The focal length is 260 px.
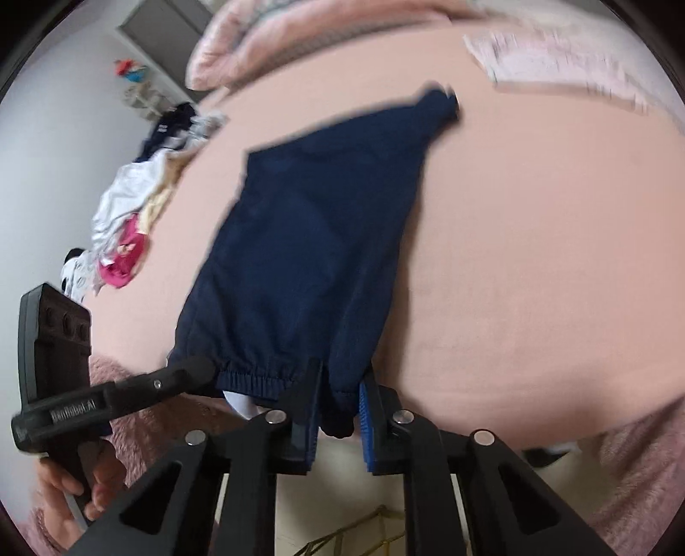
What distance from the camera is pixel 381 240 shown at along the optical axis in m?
0.155

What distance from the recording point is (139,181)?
38.0 centimetres

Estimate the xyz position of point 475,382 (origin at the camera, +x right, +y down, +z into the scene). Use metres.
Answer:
(0.065, 0.042, 0.115)

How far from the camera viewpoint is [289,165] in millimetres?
231

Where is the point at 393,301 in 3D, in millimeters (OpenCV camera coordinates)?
(29, 2, 151)

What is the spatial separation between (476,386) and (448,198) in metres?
0.121

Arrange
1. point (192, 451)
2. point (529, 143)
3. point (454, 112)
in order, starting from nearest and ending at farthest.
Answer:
1. point (192, 451)
2. point (529, 143)
3. point (454, 112)

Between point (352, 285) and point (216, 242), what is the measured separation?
0.475 ft

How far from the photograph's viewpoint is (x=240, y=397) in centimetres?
14.0

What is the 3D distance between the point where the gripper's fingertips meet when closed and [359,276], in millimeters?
52

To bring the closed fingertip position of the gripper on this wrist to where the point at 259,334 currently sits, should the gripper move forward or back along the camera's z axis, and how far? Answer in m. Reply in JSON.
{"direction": "forward", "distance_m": 0.027}

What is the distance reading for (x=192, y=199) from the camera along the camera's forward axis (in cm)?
34.3

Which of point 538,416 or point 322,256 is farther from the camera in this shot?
point 322,256

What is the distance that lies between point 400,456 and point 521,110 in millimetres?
292

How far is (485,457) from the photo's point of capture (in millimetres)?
57

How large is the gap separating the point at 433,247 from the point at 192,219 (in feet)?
1.031

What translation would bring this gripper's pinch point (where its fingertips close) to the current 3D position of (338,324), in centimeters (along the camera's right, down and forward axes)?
(-0.3, -2.2, 1.4)

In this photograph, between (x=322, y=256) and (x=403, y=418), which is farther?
(x=322, y=256)

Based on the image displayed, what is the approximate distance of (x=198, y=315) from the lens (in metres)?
0.175

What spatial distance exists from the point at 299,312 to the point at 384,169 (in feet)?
0.416

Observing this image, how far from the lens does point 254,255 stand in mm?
193

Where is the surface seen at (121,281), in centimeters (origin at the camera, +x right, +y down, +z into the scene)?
(-41.0, -2.9, 36.4)

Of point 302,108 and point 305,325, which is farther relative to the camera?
point 302,108

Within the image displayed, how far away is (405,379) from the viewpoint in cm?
13.1

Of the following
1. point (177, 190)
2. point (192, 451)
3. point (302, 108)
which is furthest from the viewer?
point (177, 190)

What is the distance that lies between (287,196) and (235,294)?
0.093 metres

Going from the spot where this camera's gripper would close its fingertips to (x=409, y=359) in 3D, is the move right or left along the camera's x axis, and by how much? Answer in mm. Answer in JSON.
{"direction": "right", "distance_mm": 34}
